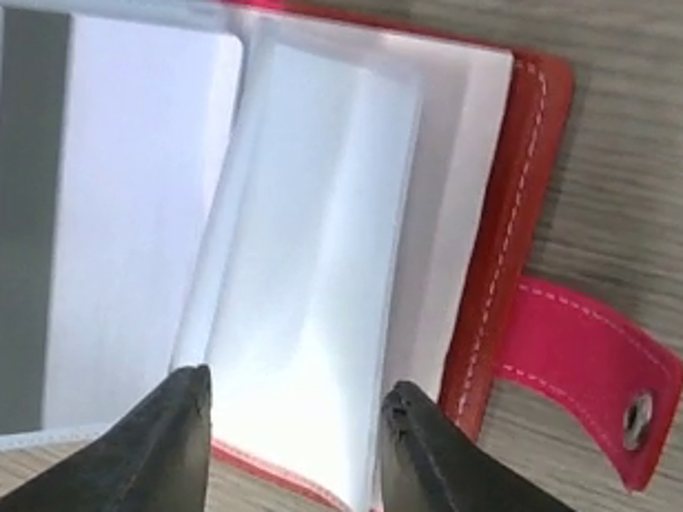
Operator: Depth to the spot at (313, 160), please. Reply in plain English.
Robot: Estimated at 173 millimetres.
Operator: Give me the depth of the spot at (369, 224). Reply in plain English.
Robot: Maybe 169 millimetres.
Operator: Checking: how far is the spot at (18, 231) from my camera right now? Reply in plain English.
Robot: Roughly 160 millimetres.
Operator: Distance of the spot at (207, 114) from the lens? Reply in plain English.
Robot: 182 millimetres from the camera.
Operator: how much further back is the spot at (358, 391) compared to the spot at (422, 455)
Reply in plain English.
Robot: 71 millimetres more distance.
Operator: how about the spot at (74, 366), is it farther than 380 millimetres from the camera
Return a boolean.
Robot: False
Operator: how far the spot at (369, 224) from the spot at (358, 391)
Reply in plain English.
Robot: Roughly 34 millimetres in a straight line.
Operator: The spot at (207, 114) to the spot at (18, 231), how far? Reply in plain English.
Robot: It comes to 46 millimetres.
